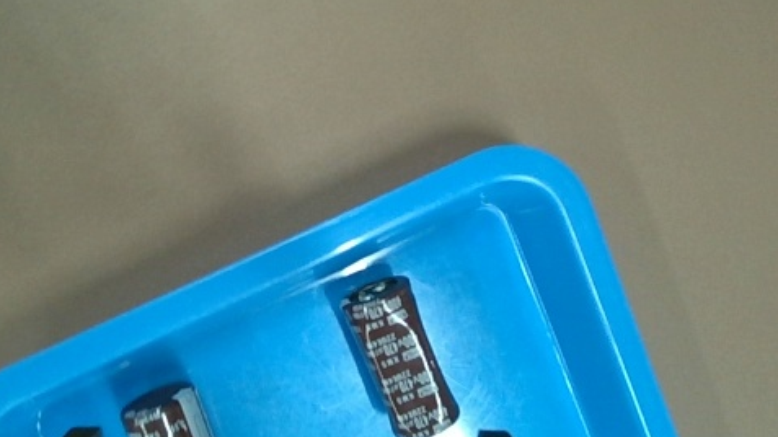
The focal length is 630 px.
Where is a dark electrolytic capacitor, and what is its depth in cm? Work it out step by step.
Pixel: (384, 317)
Edges: (372, 284), (431, 436)
Size in the image = √((431 - 372)² + (436 - 284)²) = 163 px
Physical size ≈ 6.4 cm
Distance from the camera = focal length × physical size / size in the image = 630 × 6.4 / 163 = 24.7 cm
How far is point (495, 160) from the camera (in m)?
0.24
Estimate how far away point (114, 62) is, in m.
0.25
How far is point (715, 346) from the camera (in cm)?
30.4
